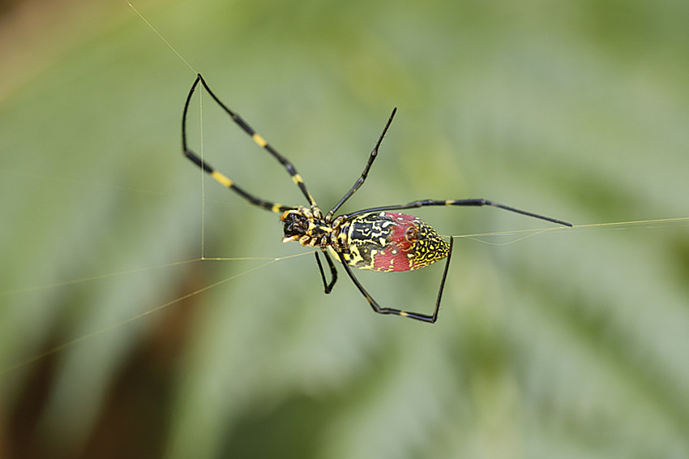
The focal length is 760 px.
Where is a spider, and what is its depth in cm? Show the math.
Position in the image: (350, 229)
Opposite edges: (181, 142), (567, 223)
Size in pixels = sqrt((567 - 181)**2 + (223 - 142)**2) = 394 px
True size ~ 7.8 cm
Depth = focal length * true size / size in pixels = 760 * 7.8 / 394 = 15.0 cm
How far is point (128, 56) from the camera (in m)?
0.196
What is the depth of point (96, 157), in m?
0.176
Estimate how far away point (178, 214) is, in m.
0.170
